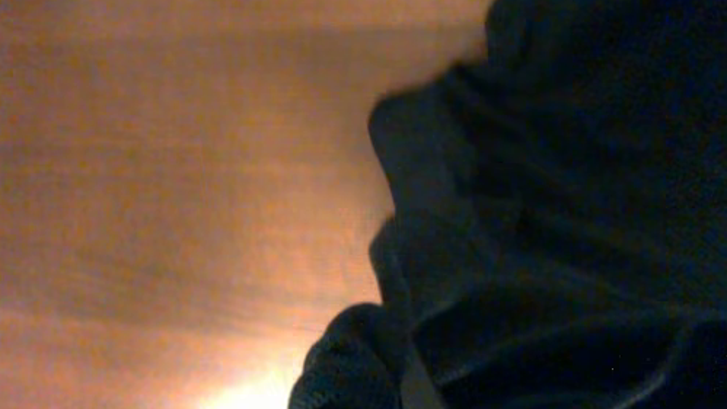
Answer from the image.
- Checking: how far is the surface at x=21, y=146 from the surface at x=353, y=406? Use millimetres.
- Close to 562 mm.
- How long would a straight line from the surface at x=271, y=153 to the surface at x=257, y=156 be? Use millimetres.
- Somewhere around 14 mm.
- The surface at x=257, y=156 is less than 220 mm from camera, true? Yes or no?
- no
